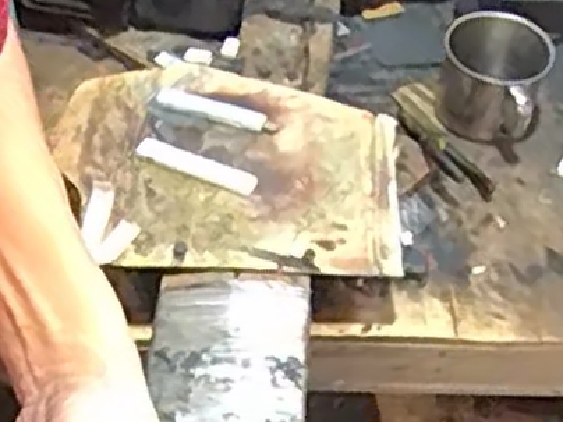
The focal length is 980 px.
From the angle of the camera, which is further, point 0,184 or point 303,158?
point 303,158

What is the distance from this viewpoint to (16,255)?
16.82 inches

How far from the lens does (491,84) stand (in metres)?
0.764

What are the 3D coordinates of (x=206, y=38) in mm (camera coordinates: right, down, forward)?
(-64, -148, 837)

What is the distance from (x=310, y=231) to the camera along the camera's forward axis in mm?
653

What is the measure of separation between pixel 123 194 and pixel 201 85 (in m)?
0.116

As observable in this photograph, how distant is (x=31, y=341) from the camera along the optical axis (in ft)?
1.387

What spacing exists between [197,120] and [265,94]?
57mm

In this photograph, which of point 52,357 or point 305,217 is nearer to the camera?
point 52,357

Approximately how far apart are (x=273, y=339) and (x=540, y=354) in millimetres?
198

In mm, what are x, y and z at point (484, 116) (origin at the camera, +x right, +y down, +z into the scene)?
(161, -76, 784)

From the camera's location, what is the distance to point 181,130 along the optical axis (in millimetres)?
709

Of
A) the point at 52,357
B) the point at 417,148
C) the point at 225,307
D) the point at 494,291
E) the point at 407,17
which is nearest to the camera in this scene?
the point at 52,357

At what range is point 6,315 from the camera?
43.1 cm

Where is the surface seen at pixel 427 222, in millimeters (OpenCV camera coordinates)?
(108, 8, 731)

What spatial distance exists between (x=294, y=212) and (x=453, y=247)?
0.130 m

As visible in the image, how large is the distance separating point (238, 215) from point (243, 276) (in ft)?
0.153

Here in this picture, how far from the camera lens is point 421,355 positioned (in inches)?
27.35

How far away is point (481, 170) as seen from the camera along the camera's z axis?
2.545 feet

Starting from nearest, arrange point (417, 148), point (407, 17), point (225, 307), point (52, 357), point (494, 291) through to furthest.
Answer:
point (52, 357)
point (225, 307)
point (494, 291)
point (417, 148)
point (407, 17)

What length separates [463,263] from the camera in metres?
0.707

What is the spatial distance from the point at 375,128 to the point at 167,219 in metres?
0.167

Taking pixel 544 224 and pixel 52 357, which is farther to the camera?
pixel 544 224
